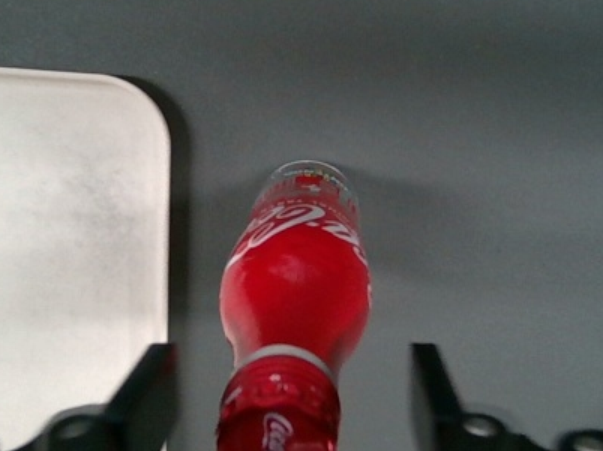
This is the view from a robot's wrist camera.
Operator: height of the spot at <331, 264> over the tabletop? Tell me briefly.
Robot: It's 127 mm up.
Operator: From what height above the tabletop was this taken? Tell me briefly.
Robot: It's 286 mm up.
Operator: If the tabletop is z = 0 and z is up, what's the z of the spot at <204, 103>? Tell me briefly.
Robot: Its height is 0 mm.
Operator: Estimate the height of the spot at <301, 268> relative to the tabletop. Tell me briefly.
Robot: It's 132 mm up.
